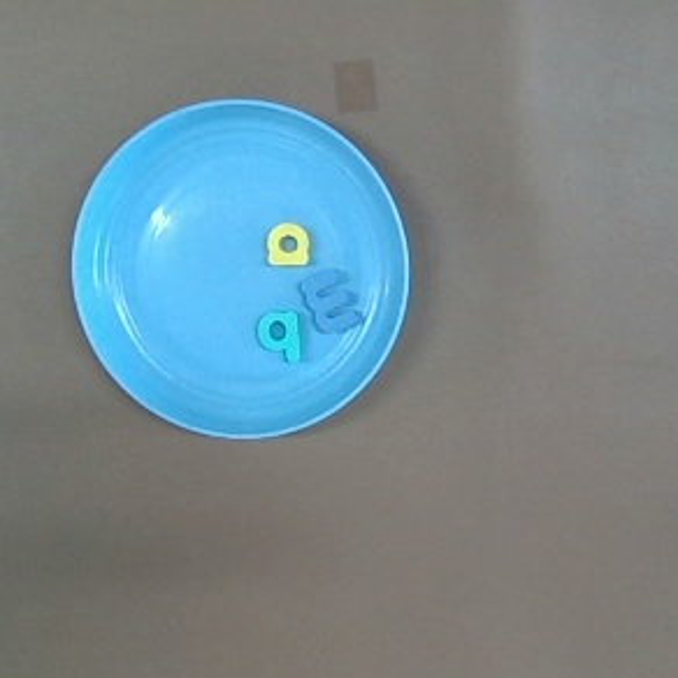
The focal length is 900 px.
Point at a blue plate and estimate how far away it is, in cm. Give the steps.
Position in the image: (235, 335)
Opposite edges: (240, 101), (240, 437)
Size in the image = 437 − 101 = 336 px
Actual size ≈ 19.8 cm
Distance from the camera = focal length × actual size / size in the image = 900 × 19.8 / 336 = 53.0 cm
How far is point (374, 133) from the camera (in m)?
0.538
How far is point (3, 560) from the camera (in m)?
0.576
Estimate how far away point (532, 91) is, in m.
0.535
